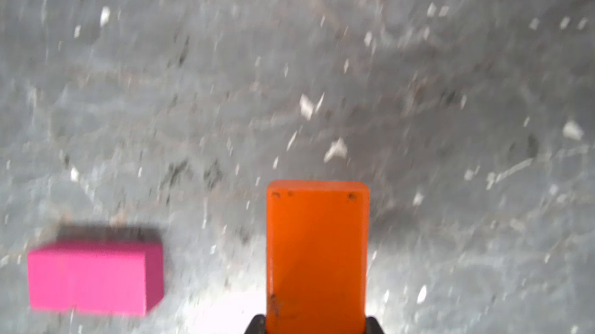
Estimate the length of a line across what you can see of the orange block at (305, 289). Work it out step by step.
True span ≈ 2.8 cm
Opposite edges: (267, 289), (365, 291)
Span in pixels = sqrt((365 - 267)^2 + (291 - 289)^2) = 98 px
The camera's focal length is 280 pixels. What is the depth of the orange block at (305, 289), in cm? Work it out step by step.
Depth = focal length * true span / span in pixels = 280 * 2.8 / 98 = 8.0 cm
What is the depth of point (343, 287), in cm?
8.2
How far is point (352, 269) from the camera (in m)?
0.082
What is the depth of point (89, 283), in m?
0.136
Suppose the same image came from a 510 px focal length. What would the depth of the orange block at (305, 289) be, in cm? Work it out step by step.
Depth = focal length * true span / span in pixels = 510 * 2.8 / 98 = 14.6 cm
